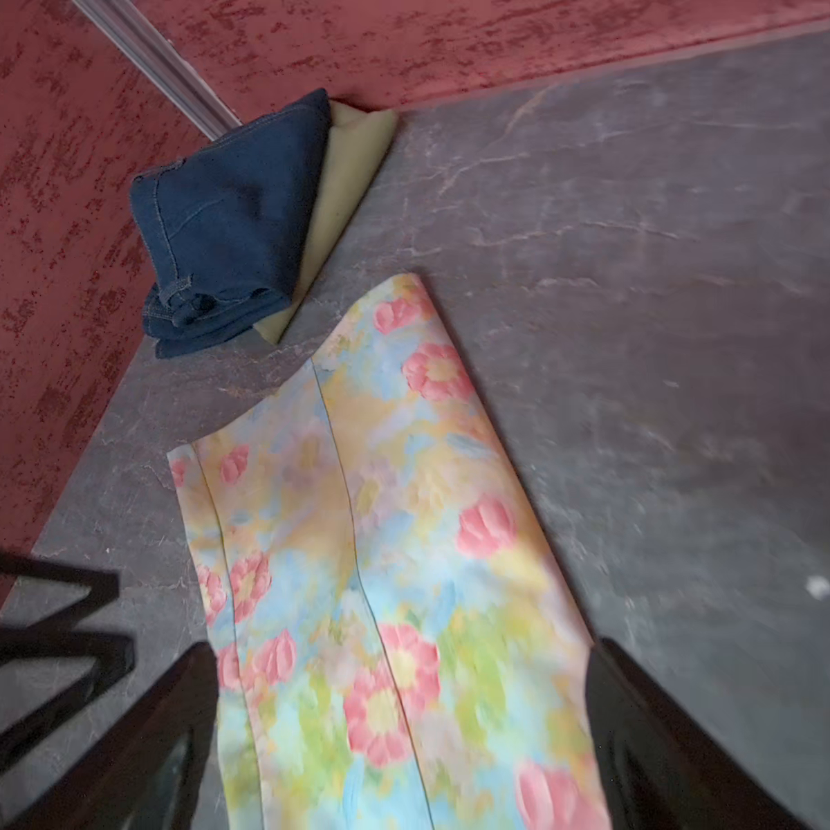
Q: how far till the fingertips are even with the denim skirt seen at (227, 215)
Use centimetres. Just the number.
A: 39.1
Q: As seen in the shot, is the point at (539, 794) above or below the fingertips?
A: Below.
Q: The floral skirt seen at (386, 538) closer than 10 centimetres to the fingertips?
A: Nope.
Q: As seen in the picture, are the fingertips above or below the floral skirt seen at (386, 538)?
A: Below.
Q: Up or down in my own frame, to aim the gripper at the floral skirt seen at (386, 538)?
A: down
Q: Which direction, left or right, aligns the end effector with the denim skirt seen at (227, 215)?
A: left
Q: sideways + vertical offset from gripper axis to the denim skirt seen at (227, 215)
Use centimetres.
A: left by 15.7 and up by 4.3
